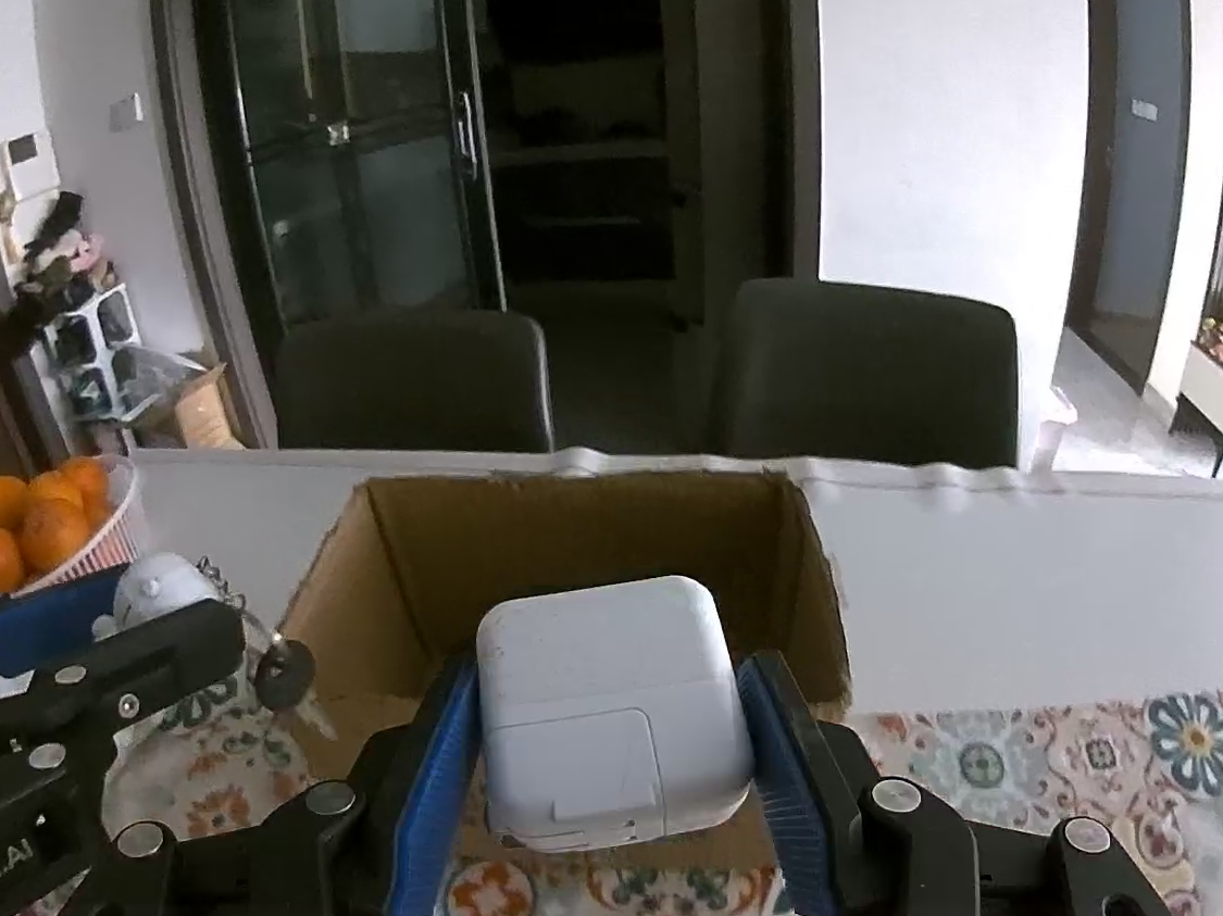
From the image, the width of the white cube charger is estimated at 4.2 centimeters.
Measured from the camera, the closer of the white cube charger and the cardboard box at pixel x=414, y=561 is the white cube charger.
